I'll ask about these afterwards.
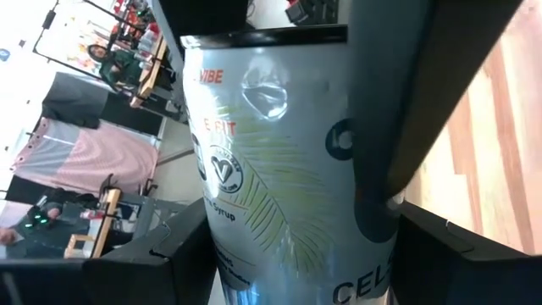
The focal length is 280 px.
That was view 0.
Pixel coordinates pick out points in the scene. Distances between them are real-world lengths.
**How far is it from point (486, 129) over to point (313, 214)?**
0.41m.

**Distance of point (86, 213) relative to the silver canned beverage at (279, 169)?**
3.26m.

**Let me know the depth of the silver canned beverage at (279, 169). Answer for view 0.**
0.06m.

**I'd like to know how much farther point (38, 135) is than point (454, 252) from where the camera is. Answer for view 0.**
3.59m.

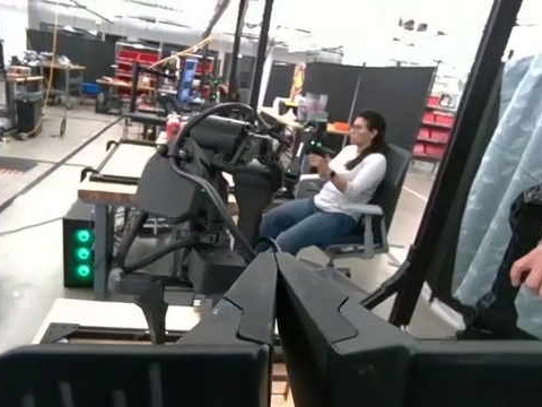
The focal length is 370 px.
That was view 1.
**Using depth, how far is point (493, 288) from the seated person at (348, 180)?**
1.45m.

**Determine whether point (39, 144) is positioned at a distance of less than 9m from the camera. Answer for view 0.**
Yes.

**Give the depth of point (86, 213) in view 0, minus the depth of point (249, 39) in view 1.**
-1.80m.

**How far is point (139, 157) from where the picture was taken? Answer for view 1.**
2.17m.

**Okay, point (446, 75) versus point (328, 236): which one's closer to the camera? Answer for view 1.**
Point (328, 236).

